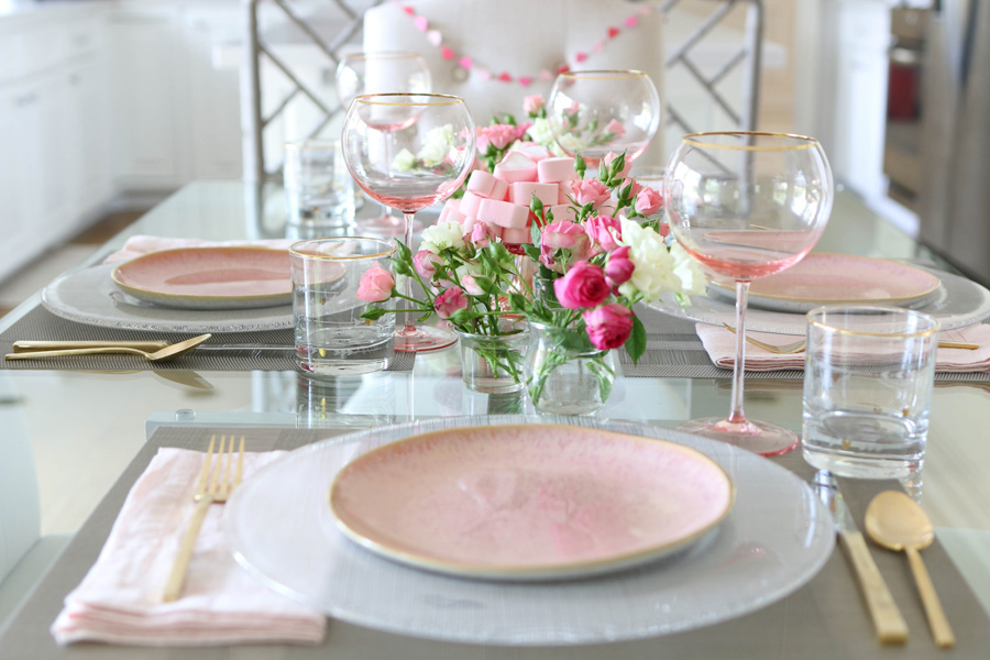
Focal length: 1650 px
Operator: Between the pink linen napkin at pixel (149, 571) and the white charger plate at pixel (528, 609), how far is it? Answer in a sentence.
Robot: The real-world distance between the white charger plate at pixel (528, 609) and the pink linen napkin at pixel (149, 571) is approximately 215 mm.
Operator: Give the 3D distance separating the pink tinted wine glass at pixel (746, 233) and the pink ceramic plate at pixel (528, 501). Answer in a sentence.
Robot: The 3D distance between the pink tinted wine glass at pixel (746, 233) and the pink ceramic plate at pixel (528, 501) comes to 244 mm.
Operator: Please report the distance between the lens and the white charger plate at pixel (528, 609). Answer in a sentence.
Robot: Relative to the camera, the white charger plate at pixel (528, 609) sits at a depth of 839 mm.
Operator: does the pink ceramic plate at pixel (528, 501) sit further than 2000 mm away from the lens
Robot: No
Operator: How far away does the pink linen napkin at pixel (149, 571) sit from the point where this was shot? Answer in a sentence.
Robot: From where the picture was taken, the pink linen napkin at pixel (149, 571) is about 899 mm away.
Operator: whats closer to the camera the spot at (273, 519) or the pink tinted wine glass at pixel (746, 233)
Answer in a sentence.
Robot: Looking at the spot at (273, 519) and the pink tinted wine glass at pixel (746, 233), what sits nearer the lens is the spot at (273, 519).
